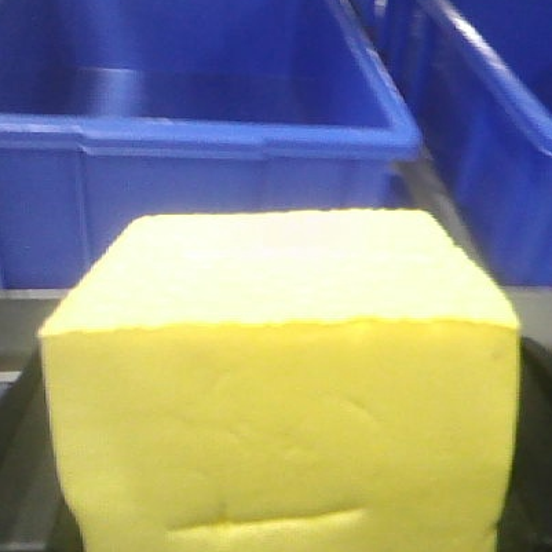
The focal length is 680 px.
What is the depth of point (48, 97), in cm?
81.7
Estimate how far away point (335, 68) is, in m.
0.735
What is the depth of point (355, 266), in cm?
9.1
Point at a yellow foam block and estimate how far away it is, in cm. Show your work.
Position in the image: (281, 364)
Edges: (44, 381), (518, 381)
Span in pixels = 518 - 44 = 474 px
Real span ≈ 5.6 cm
Depth = focal length × real span / span in pixels = 680 × 5.6 / 474 = 8.0 cm
